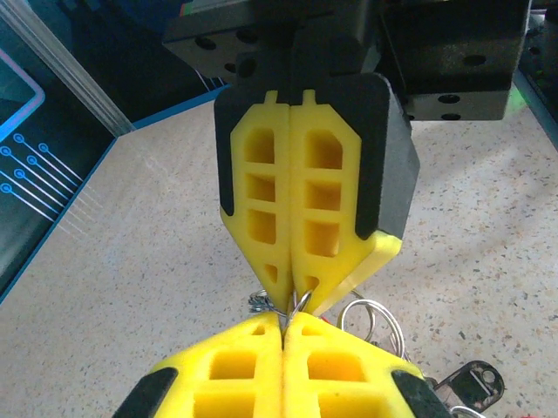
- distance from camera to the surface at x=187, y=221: 42.7 cm
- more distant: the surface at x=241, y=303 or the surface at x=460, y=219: the surface at x=241, y=303
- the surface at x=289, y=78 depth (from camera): 9.0 cm
